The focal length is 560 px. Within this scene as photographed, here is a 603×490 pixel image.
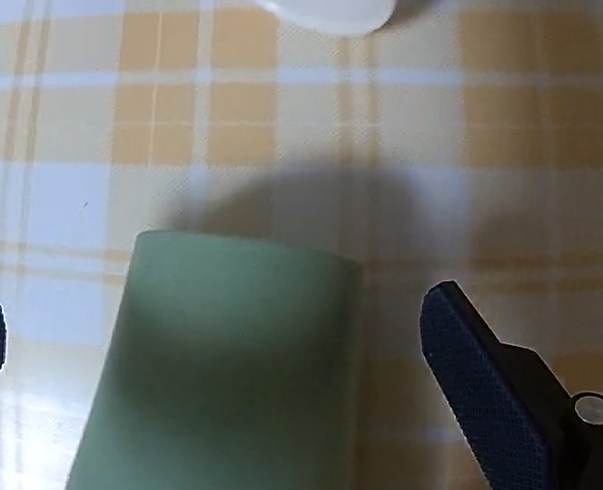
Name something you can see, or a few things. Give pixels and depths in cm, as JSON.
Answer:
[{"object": "green cup", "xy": [207, 473], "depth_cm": 9.8}]

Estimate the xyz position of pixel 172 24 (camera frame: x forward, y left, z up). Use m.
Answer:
(0.157, 0.038, 0.067)

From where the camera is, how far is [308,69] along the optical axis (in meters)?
0.156

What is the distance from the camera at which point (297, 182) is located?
15.6 cm

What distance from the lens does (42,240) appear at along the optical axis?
0.157 metres

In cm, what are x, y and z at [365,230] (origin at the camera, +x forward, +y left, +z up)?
(15.5, -1.8, 0.4)

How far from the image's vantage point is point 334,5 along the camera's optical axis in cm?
14.6

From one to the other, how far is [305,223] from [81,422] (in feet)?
0.295

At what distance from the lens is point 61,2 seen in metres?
0.159

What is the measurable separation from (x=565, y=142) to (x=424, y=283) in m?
0.060

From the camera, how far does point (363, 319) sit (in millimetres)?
154

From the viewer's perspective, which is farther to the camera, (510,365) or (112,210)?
(112,210)

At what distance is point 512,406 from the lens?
0.271 ft

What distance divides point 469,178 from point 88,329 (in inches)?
4.63

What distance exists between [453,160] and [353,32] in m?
0.045

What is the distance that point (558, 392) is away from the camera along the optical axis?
0.277 ft
